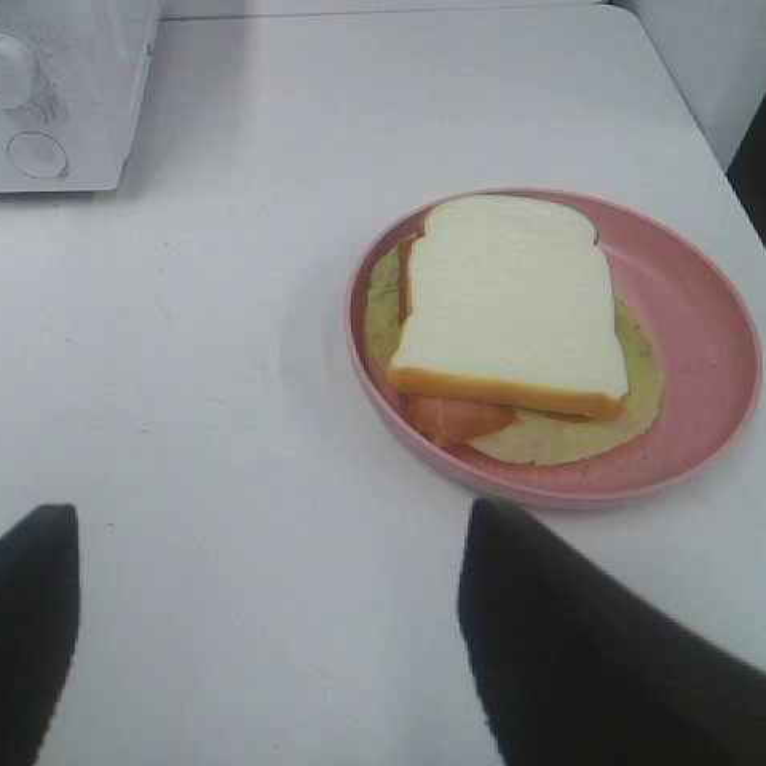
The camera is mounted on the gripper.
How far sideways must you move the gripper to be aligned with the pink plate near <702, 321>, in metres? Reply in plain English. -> The left/right gap between the gripper fingers and the pink plate near <702, 321> measures 0.240 m right.
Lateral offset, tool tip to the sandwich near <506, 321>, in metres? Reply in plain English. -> With respect to the gripper tips, the lateral displacement of the sandwich near <506, 321> is 0.121 m right.
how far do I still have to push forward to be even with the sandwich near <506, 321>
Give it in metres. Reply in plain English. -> The sandwich near <506, 321> lies ahead of the gripper tips, along the gripper axis, by 0.266 m.
